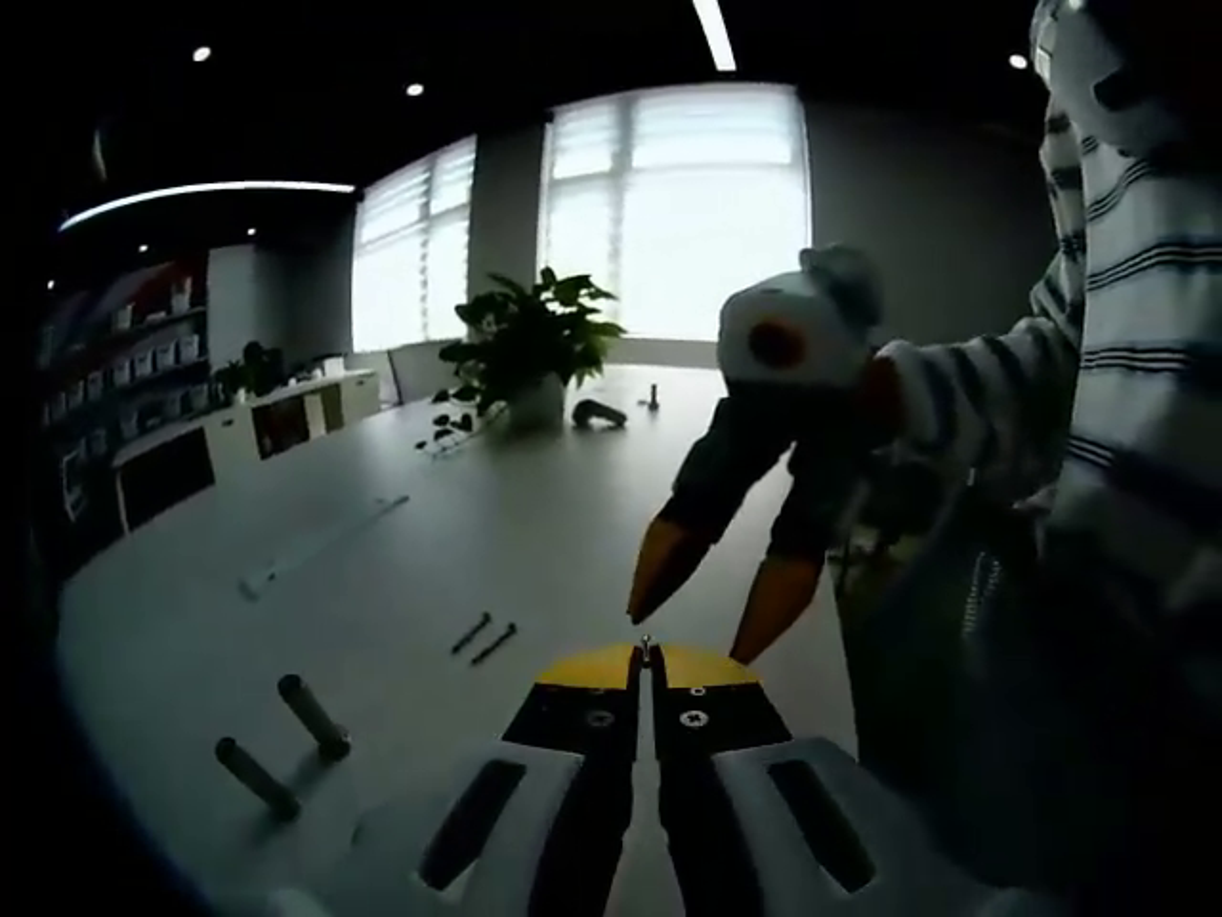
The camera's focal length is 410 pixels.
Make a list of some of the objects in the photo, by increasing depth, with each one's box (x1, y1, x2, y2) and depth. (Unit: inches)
green potted plant: [433, 267, 624, 441]; 31.8 in
white cabinet: [340, 373, 380, 426]; 101.3 in

